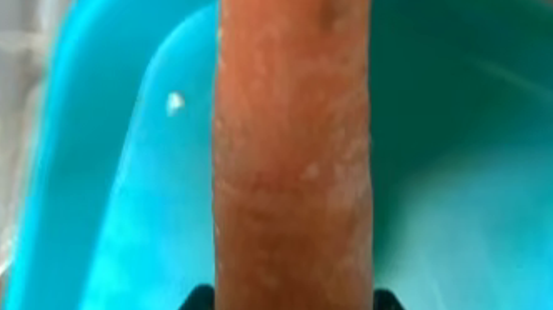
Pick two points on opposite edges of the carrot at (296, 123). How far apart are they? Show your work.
Physical size ≈ 2.2 cm
Edge pixels: (213, 122), (368, 124)
Size in pixels = √((368 - 213)² + (124 - 122)²) = 155 px
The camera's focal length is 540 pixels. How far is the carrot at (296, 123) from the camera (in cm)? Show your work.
Depth = focal length · physical size / size in pixels = 540 · 2.2 / 155 = 7.7 cm
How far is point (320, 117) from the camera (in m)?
0.071
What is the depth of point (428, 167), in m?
0.113
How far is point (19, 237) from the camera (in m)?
0.134
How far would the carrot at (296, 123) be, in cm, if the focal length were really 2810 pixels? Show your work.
Depth = focal length · physical size / size in pixels = 2810 · 2.2 / 155 = 39.9 cm
